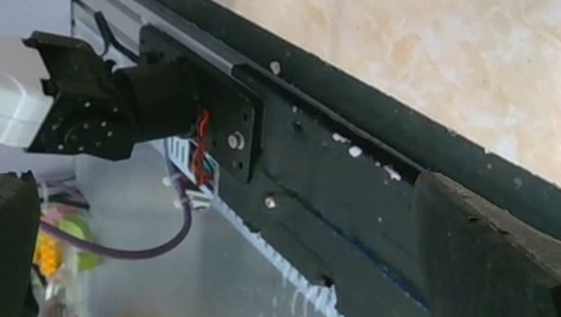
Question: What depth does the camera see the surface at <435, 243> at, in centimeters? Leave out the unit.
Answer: 13.7

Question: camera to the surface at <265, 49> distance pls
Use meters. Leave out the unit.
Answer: 0.506

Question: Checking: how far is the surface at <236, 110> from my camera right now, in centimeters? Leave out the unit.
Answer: 52.0

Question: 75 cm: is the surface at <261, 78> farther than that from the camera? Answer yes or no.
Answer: No

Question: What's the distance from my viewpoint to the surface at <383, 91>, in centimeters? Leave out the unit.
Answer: 40.4

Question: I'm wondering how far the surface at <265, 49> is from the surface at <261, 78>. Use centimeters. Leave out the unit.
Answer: 2.2

